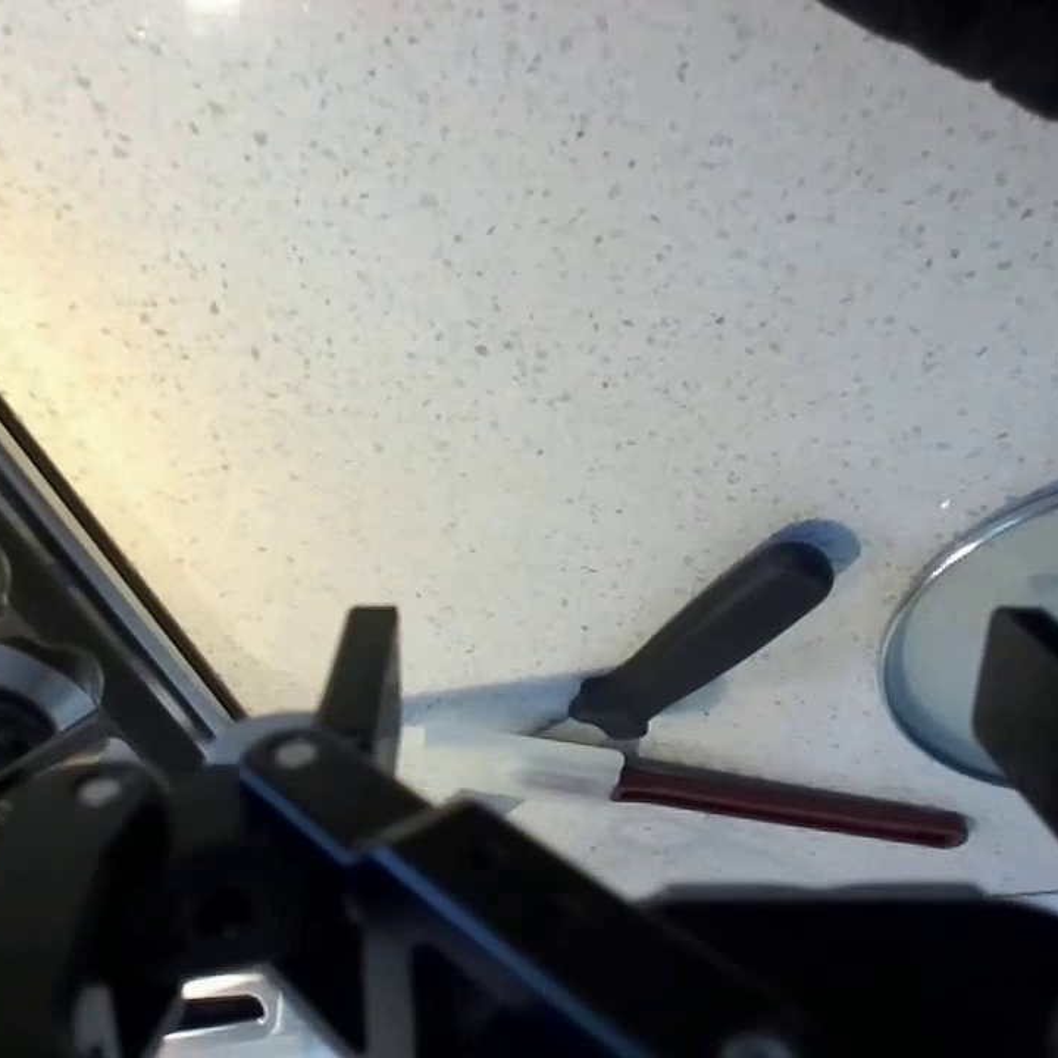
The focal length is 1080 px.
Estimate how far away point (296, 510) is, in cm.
40.6
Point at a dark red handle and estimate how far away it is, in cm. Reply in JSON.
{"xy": [713, 791], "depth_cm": 47.7}
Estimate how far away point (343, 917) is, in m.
0.101
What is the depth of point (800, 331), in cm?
33.2
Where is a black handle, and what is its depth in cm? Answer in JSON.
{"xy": [764, 592], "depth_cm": 37.9}
